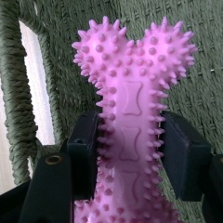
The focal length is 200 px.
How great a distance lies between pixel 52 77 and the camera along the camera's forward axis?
143 mm

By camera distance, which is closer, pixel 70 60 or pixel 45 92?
pixel 70 60

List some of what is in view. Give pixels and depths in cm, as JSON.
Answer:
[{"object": "toy", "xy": [131, 115], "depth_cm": 7.8}]

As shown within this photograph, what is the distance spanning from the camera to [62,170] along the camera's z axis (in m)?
0.062

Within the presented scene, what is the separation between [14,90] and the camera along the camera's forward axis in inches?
3.78

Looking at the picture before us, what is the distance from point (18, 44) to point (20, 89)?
0.025 metres

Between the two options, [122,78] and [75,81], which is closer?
[122,78]

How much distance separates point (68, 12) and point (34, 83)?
8.6cm

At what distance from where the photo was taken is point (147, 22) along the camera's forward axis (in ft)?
0.664

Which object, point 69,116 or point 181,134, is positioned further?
point 69,116

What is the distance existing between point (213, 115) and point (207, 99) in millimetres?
16

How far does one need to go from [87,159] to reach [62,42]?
0.488ft

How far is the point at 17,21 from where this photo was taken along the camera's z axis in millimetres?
111

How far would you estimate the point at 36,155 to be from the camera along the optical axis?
0.093 meters

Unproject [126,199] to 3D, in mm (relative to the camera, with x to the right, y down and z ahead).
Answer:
(6, 34, 78)

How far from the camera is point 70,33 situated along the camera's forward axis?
8.38 inches

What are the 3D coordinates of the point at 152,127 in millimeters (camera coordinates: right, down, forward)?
(16, 6, 79)

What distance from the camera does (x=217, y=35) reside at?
0.615ft
